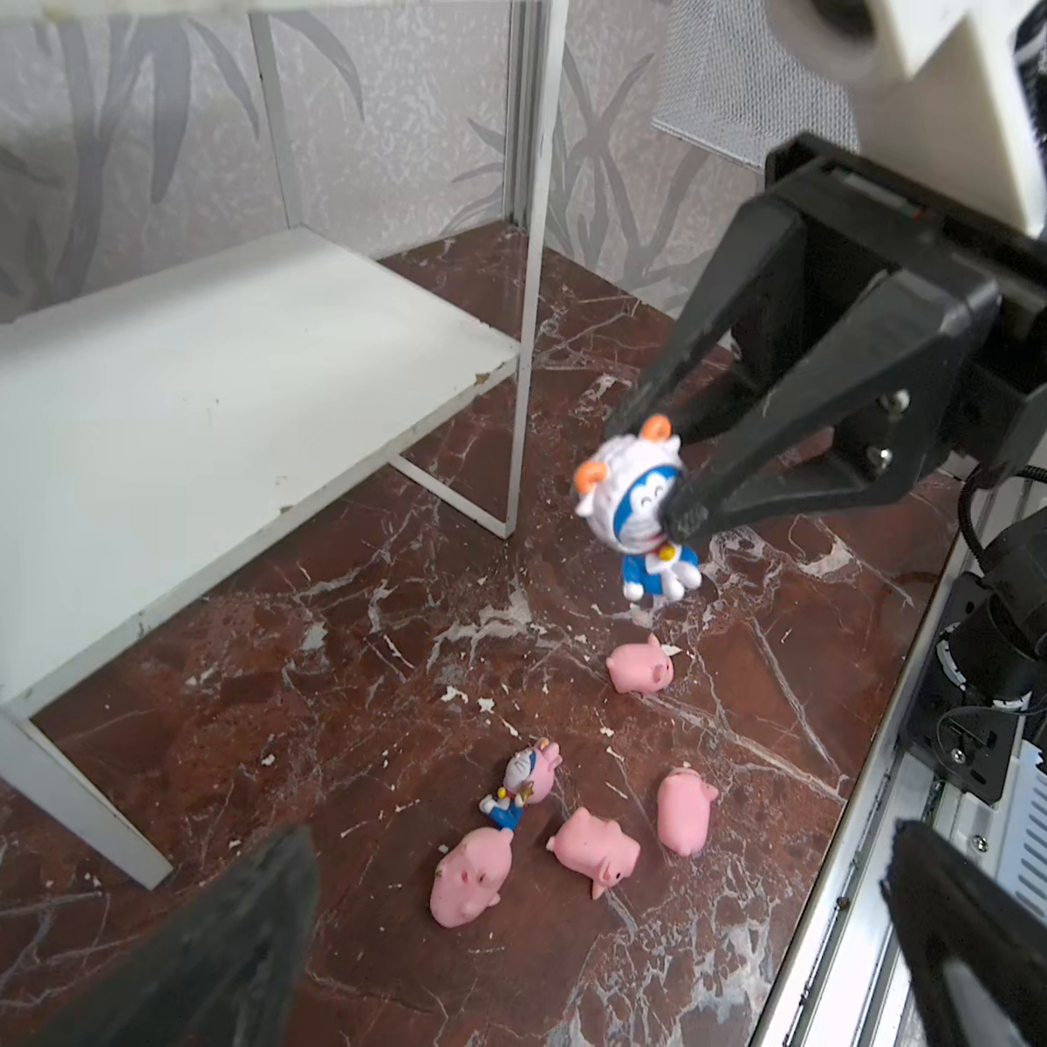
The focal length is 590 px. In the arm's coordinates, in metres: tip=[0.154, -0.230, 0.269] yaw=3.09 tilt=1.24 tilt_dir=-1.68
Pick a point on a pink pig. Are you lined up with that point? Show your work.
Pink pig: at (590, 845)
Where the gripper would land if it went straight down: (502, 1040)
Offset right in the picture: about 0.037 m
Offset up in the picture: about 0.075 m
Picture right, in the arm's axes = (cos(yaw), sin(yaw)) = (cos(3.09), sin(3.09)) = (-0.999, 0.052)
Picture up, in the arm's axes = (-sin(yaw), cos(yaw)) = (-0.052, -0.999)
Move = offset right * picture right + offset up * picture up = 0.037 * (-0.999, 0.052) + 0.075 * (-0.052, -0.999) = (-0.041, -0.073) m
New position = tip + move = (0.154, -0.230) + (-0.041, -0.073) = (0.113, -0.303) m
Distance to move = sqrt((-0.041)^2 + (-0.073)^2) = 0.084 m
Lined up (within 0.02 m)? 0.084 >= 0.02, so no
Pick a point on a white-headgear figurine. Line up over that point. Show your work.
White-headgear figurine: at (625, 482)
Where the gripper would land if it went straight down: (502, 1040)
Offset right in the picture: about 0.007 m
Offset up in the picture: about 0.084 m
Picture right, in the arm's axes = (cos(yaw), sin(yaw)) = (cos(3.09), sin(3.09)) = (-0.999, 0.052)
Picture up, in the arm's axes = (-sin(yaw), cos(yaw)) = (-0.052, -0.999)
Move = offset right * picture right + offset up * picture up = 0.007 * (-0.999, 0.052) + 0.084 * (-0.052, -0.999) = (-0.011, -0.084) m
New position = tip + move = (0.154, -0.230) + (-0.011, -0.084) = (0.143, -0.314) m
Distance to move = sqrt((-0.011)^2 + (-0.084)^2) = 0.085 m
Lined up before the move (within 0.02 m)? 0.085 >= 0.02, so no
